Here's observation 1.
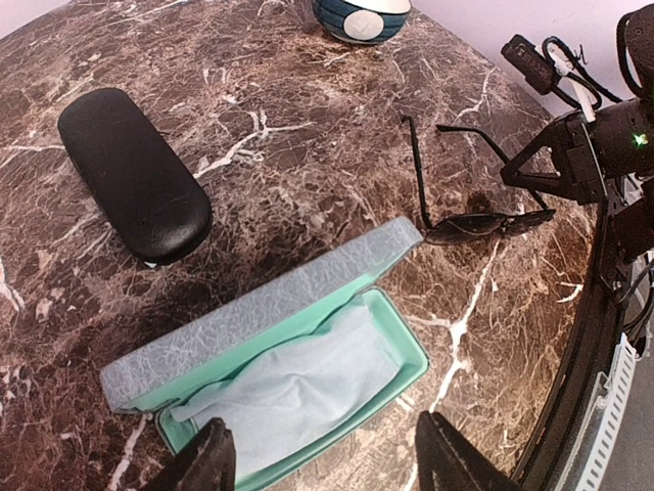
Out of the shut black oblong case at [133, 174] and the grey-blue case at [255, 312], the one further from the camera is the shut black oblong case.
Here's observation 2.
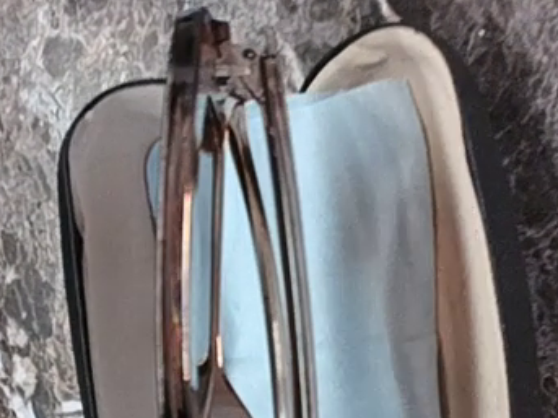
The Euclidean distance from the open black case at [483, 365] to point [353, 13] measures 4.2 inches.
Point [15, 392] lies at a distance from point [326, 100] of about 5.4 inches.
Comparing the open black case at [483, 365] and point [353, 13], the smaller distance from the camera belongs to the open black case at [483, 365].
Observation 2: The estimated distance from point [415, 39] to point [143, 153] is 2.6 inches.
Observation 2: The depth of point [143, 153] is 5.0 inches.
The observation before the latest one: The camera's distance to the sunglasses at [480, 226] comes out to 10.3 inches.
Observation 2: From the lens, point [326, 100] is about 5.3 inches away.
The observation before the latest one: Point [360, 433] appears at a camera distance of 7.8 inches.
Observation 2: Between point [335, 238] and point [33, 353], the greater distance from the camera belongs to point [33, 353].
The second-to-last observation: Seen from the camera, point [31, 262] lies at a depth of 7.4 inches.
